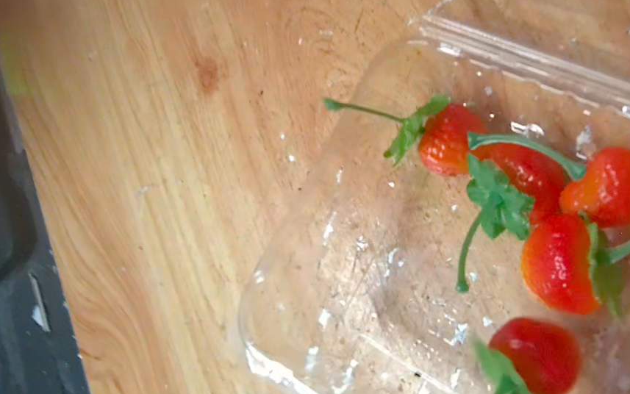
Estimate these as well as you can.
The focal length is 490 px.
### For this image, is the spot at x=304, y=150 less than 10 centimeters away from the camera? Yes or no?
No

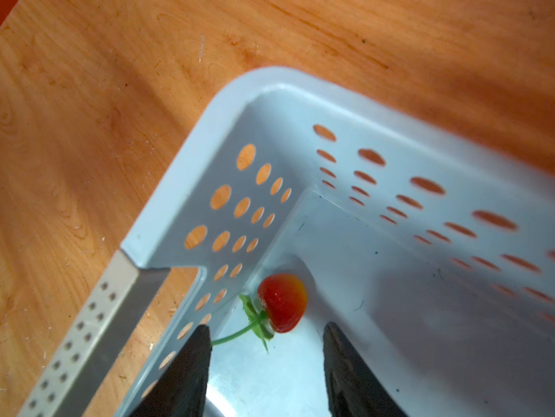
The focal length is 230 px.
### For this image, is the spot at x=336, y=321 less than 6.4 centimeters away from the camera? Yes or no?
No

